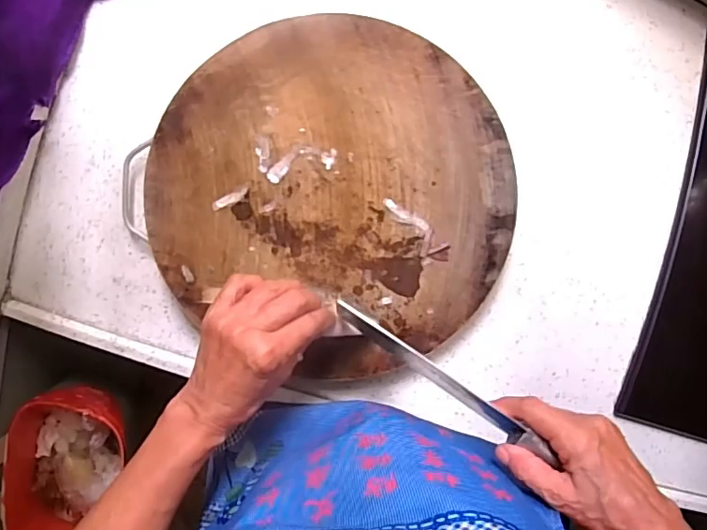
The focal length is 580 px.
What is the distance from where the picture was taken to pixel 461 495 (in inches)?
11.71

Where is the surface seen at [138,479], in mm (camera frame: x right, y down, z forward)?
(-151, 149, 364)

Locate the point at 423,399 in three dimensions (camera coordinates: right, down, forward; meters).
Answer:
(0.069, 0.129, 0.545)

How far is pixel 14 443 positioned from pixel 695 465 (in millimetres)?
825

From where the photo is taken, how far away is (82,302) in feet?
1.720

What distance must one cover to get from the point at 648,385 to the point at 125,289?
0.542 m

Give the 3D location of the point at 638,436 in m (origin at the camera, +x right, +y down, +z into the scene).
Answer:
(0.310, 0.176, 0.548)

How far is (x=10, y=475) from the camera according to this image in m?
0.604

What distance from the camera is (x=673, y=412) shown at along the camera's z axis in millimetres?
547

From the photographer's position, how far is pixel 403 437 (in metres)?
0.375

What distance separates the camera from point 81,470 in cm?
68.4

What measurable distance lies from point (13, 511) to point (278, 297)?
536mm

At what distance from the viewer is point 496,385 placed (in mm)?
540

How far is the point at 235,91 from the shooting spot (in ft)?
1.576

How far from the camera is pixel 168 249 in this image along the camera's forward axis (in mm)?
486
